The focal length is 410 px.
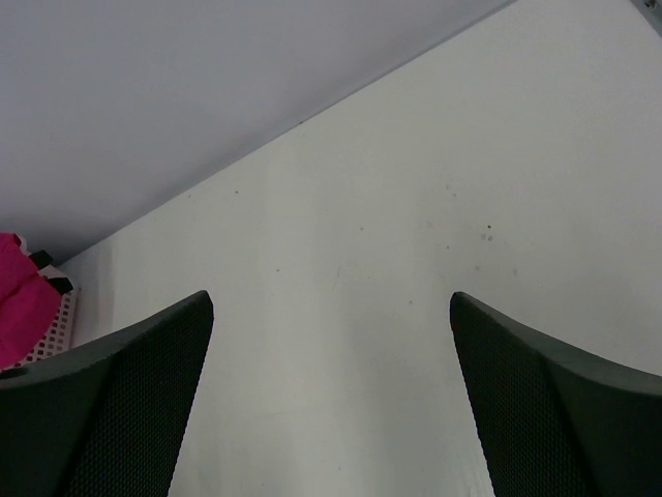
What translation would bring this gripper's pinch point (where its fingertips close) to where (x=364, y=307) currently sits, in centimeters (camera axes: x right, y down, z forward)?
(2.8, 3.4, 22.3)

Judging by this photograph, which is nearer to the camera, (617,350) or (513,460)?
(513,460)

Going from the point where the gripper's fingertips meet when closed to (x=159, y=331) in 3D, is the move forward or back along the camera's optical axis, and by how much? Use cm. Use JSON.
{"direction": "back", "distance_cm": 4.4}

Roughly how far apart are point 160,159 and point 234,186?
0.335ft

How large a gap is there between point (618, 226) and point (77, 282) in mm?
715

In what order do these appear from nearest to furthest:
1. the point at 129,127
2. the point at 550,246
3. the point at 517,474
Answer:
the point at 517,474 → the point at 550,246 → the point at 129,127

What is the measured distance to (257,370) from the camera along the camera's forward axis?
0.411 meters

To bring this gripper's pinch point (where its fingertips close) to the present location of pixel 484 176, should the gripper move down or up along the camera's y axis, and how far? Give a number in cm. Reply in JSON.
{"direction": "up", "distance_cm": 8.3}

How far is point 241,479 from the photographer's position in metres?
0.378

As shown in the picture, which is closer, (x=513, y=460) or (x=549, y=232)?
(x=513, y=460)

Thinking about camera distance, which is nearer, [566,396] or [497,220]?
[566,396]

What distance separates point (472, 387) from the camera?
127 mm

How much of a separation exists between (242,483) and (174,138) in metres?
0.392

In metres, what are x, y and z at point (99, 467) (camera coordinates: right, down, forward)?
(-0.047, 0.043, 0.079)

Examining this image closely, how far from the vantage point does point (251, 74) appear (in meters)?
0.435

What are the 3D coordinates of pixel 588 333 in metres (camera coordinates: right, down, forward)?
(0.176, 0.057, 0.279)

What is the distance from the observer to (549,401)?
8.1 centimetres

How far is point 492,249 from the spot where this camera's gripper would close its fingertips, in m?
0.225

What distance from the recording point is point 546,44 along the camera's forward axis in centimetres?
36.9

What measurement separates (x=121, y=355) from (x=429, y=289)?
11.37 inches

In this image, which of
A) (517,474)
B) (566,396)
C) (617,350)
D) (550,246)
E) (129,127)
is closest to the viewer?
(566,396)

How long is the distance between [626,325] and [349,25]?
14.19 inches

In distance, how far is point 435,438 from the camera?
0.305m

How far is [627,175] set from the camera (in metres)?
0.299

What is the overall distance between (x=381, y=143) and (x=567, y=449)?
38.2 cm

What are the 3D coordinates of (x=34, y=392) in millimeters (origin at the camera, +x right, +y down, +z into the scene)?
(-47, 22, 62)

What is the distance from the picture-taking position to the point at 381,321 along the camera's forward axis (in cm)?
36.0
